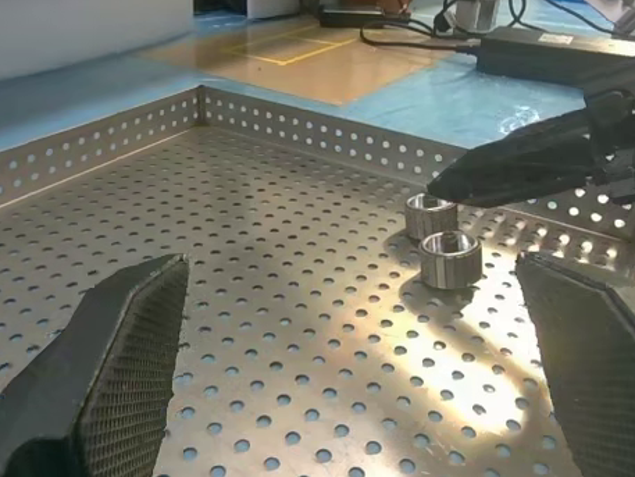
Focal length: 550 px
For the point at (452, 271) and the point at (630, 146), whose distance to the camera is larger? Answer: point at (452, 271)
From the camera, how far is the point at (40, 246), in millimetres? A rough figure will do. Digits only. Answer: 341
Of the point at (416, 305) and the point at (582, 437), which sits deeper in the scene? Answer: point at (416, 305)
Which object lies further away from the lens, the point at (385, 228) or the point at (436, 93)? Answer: point at (436, 93)
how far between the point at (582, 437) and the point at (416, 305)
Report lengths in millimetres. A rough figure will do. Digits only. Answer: 219
